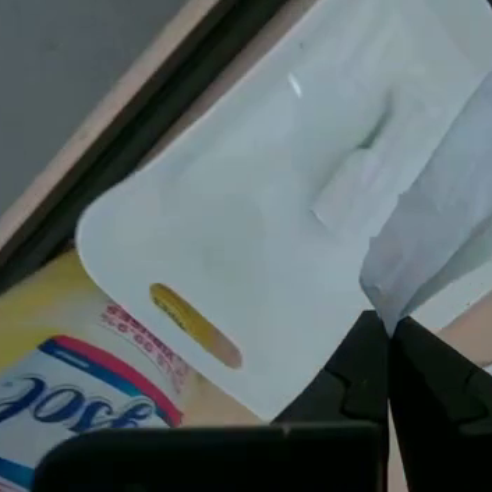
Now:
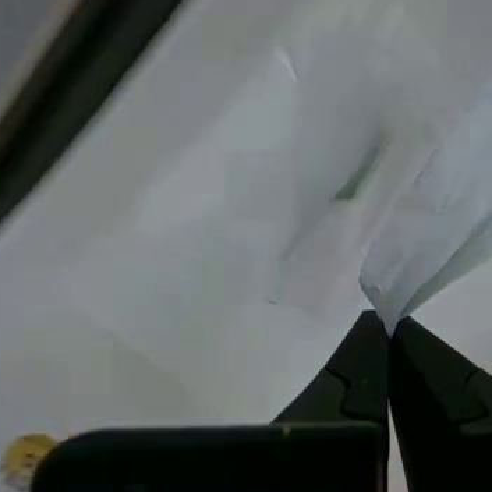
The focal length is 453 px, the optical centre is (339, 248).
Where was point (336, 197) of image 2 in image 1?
[357, 148]
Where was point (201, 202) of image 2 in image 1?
[267, 146]
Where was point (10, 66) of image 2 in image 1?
[154, 46]
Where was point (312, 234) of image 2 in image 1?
[339, 173]
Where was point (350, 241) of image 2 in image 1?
[364, 180]
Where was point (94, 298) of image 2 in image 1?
[182, 212]
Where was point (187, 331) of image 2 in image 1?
[245, 240]
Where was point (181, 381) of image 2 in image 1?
[236, 279]
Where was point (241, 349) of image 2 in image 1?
[282, 256]
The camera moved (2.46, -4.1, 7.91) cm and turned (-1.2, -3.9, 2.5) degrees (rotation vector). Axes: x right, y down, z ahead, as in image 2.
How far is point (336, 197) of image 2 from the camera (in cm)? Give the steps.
In image 1: (357, 148)
Lens distortion: small
Corrected for the turn = (357, 148) rotated by (1.2, 3.9, -2.5) degrees = (384, 136)
Parallax in y = 136 - 197 = -61 px
Pixels from centre = 136 - 248 = -112 px
Depth = (focal length * move down - pixels from centre * move ahead) / parallax = (453 * (-4.1) - (-112) * 7.91) / (-61) = (-1857.3 - (-885.92)) / (-61) = -971.38 / (-61) = 15.9 cm
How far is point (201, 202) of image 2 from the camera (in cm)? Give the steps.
In image 1: (267, 146)
Lens distortion: small
Corrected for the turn = (267, 146) rotated by (1.2, 3.9, -2.5) degrees = (293, 139)
Parallax in x = 293 - 201 = 92 px
Pixels from centre = 293 - 339 = -46 px
Depth = (focal length * move right - pixels from centre * move ahead) / parallax = (453 * 2.46 - (-46) * 7.91) / 92 = (1114.38 - (-363.86)) / 92 = 1478.24 / 92 = 16.1 cm
